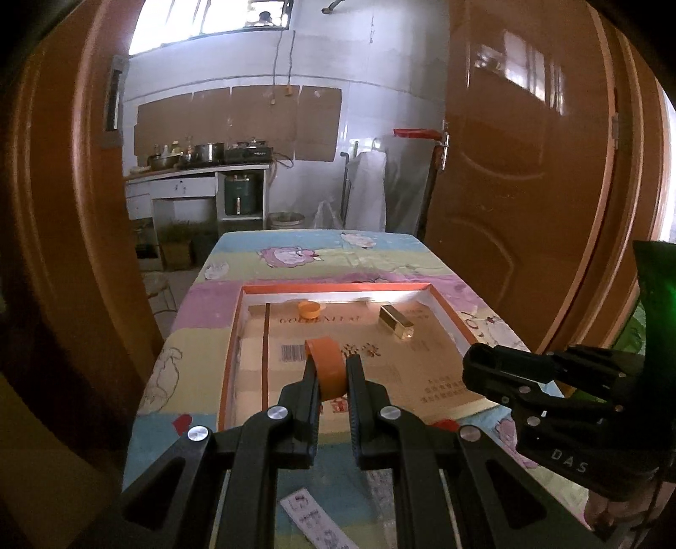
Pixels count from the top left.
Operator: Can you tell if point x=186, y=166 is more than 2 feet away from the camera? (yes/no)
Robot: yes
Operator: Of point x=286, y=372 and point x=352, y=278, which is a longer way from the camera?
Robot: point x=352, y=278
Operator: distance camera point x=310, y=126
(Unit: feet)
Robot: approximately 5.8 feet
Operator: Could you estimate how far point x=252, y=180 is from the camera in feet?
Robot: approximately 5.2 feet
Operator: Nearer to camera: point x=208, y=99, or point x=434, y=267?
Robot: point x=434, y=267
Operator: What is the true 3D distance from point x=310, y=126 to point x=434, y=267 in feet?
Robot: approximately 6.0 feet
